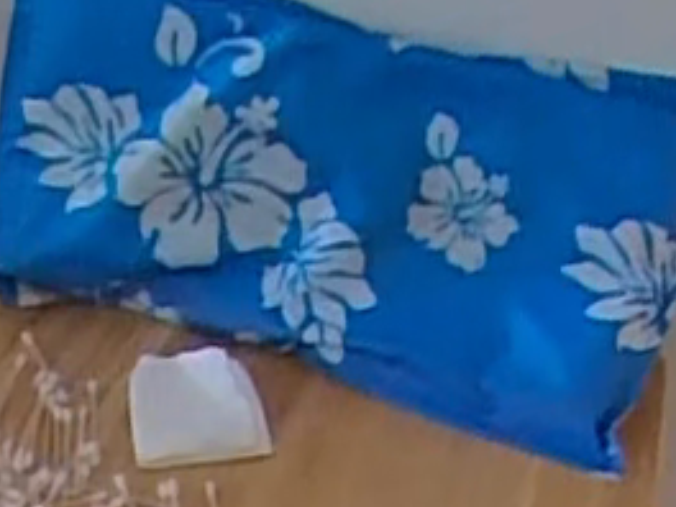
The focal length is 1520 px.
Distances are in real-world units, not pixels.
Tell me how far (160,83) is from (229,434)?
0.544 feet

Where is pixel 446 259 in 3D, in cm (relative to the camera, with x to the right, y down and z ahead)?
(5.2, 0.3, 72.5)

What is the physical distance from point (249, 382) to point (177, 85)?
0.469ft

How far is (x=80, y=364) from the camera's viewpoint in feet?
2.49

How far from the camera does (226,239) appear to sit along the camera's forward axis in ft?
2.42

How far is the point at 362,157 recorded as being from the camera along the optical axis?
719 millimetres

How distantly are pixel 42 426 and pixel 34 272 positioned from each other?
0.09m

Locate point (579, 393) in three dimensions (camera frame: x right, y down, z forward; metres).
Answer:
(0.113, 0.065, 0.711)

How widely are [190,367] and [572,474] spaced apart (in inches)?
7.28

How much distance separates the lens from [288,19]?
2.236ft

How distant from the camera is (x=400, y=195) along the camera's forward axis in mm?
723

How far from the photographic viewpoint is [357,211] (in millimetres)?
724

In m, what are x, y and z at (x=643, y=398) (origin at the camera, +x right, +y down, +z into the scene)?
(0.144, 0.068, 0.714)

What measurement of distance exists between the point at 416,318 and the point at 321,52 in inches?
5.37

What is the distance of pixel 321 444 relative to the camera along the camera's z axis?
70.7 centimetres

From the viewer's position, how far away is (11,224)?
2.461ft

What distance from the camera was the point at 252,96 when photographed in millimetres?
701

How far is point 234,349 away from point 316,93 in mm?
129
